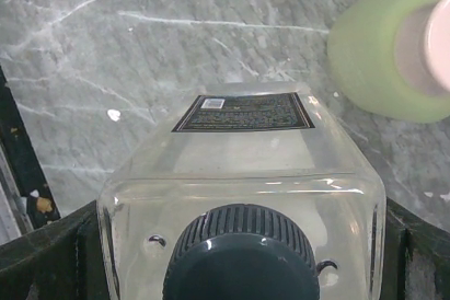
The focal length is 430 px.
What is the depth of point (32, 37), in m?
0.339
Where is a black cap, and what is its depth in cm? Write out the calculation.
Pixel: (242, 280)
Edges: (164, 282), (318, 282)
Span in pixels = 318 − 164 = 154 px
Actual span ≈ 3.4 cm
Distance from the camera = focal length × actual span ÷ span in pixels = 430 × 3.4 ÷ 154 = 9.5 cm
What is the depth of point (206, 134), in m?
0.150
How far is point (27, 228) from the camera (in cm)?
37.1
